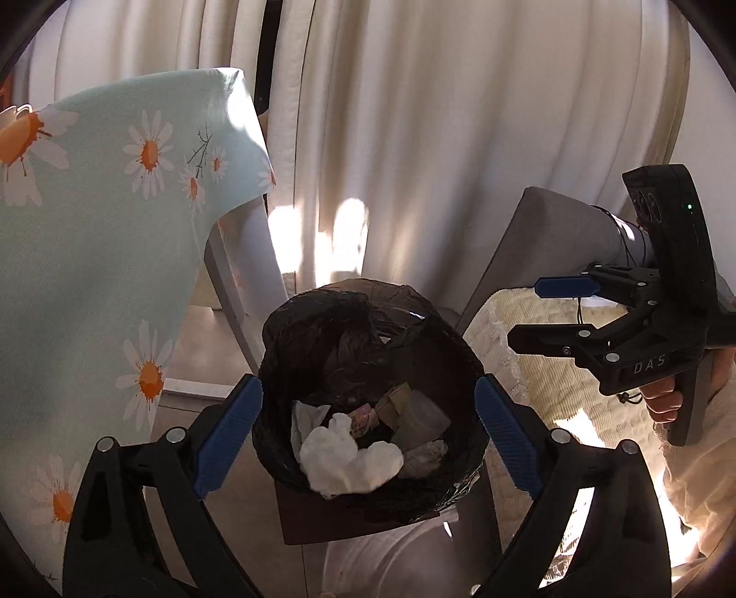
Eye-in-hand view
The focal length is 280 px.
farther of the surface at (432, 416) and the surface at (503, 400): surface at (432, 416)
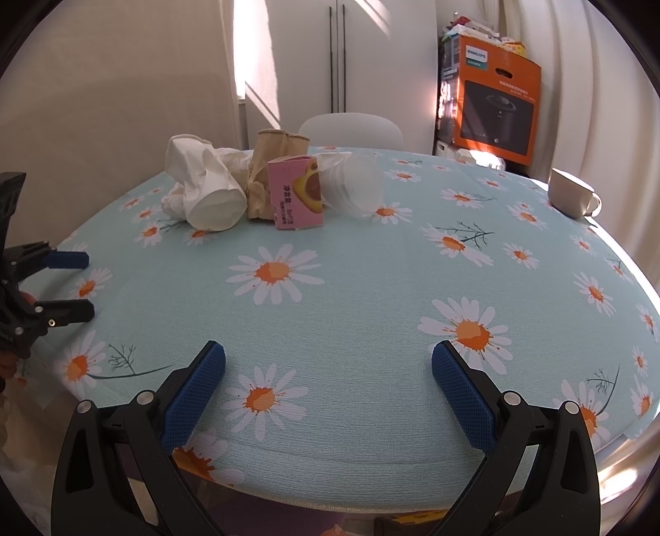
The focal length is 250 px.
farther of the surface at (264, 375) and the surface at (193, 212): surface at (193, 212)
